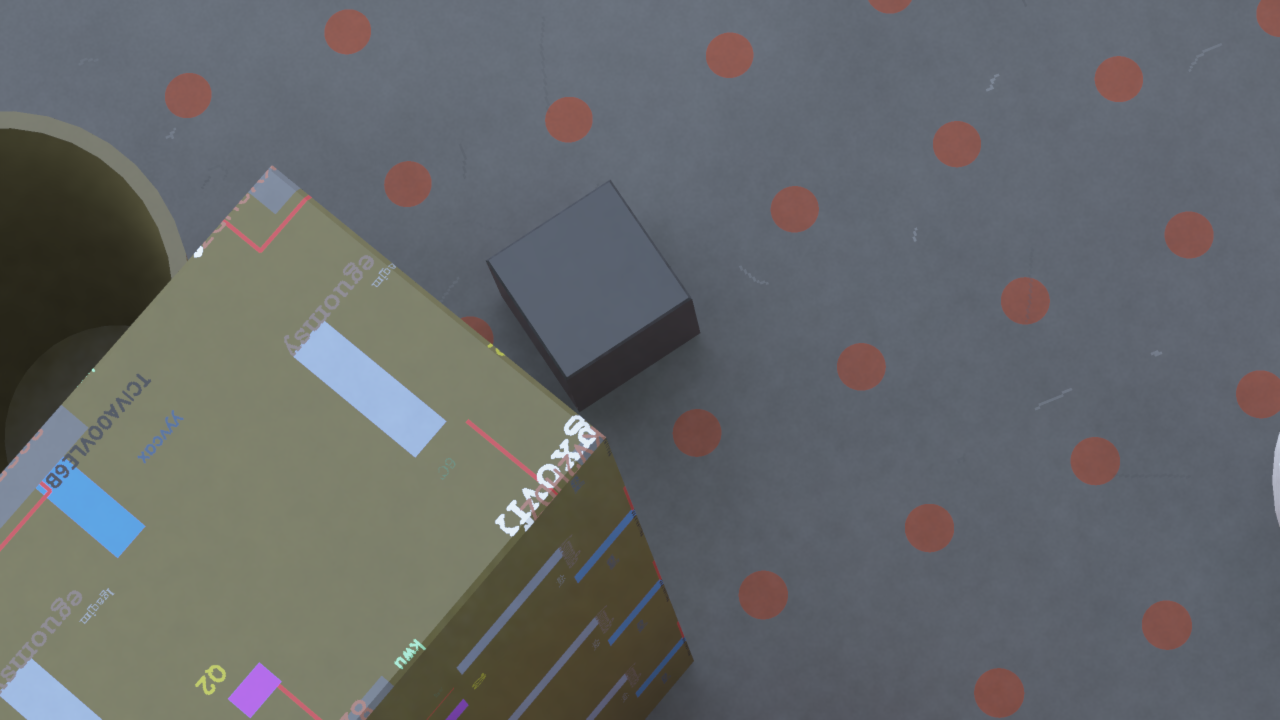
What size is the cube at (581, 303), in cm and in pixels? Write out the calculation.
True size ≈ 2.9 cm
Edges: (530, 338), (659, 252)
Size in the image = sqrt((659 - 530)^2 + (338 - 252)^2) = 155 px
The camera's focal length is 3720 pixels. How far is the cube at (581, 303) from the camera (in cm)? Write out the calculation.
Distance = focal length * true size / size in the image = 3720 * 2.9 / 155 = 69.6 cm
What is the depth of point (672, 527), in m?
0.709
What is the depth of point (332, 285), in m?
0.513
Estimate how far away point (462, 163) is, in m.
0.729
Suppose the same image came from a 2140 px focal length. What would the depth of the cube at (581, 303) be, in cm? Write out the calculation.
Distance = focal length * true size / size in the image = 2140 * 2.9 / 155 = 40.0 cm
